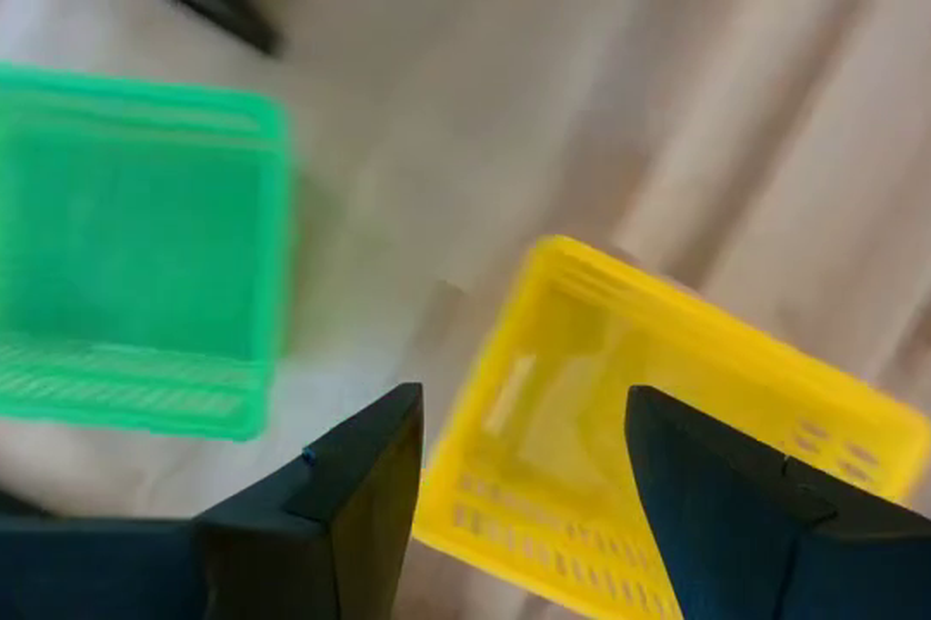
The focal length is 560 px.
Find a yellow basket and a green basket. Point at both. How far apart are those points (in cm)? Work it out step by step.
Yellow basket: at (528, 510), depth ≈ 23.6 cm
Green basket: at (111, 179), depth ≈ 23.0 cm
Difference across the image ≈ 22.2 cm
Depth difference = 23.6 - 23.0 = 0.6 cm
Distance = √(difference across the image² + depth difference²) = √(22.2² + 0.6²) = 22.2 cm
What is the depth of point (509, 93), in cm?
23.0
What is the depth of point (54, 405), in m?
0.189
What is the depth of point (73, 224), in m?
0.232
